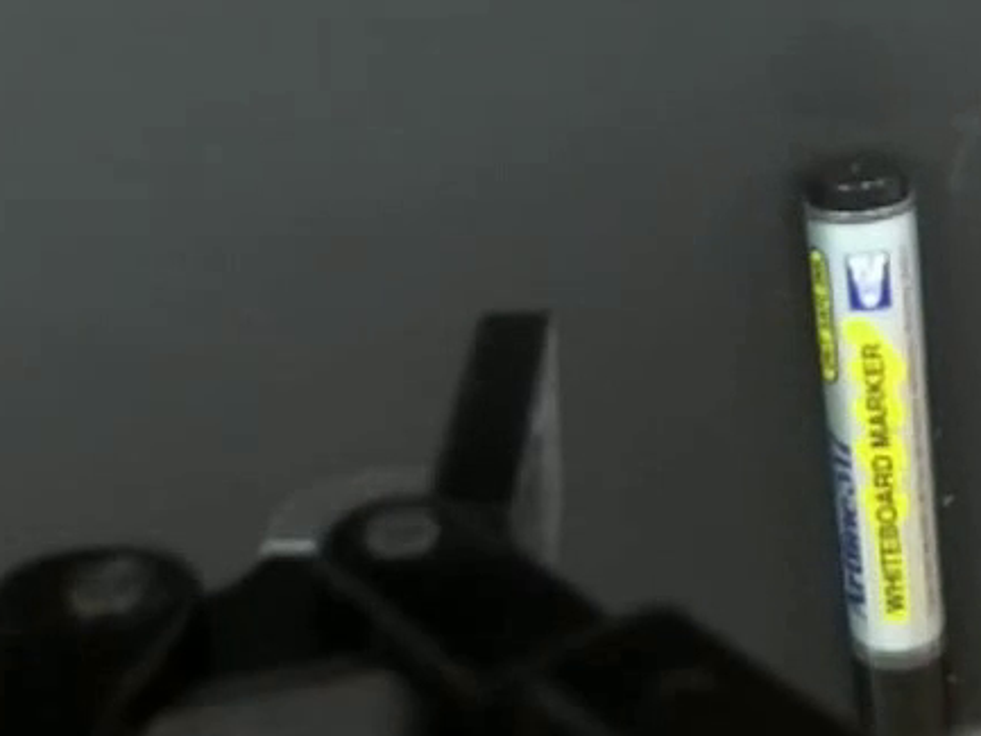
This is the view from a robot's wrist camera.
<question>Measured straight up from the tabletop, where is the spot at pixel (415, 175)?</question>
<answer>0 cm</answer>
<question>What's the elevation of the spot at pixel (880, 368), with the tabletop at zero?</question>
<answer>2 cm</answer>
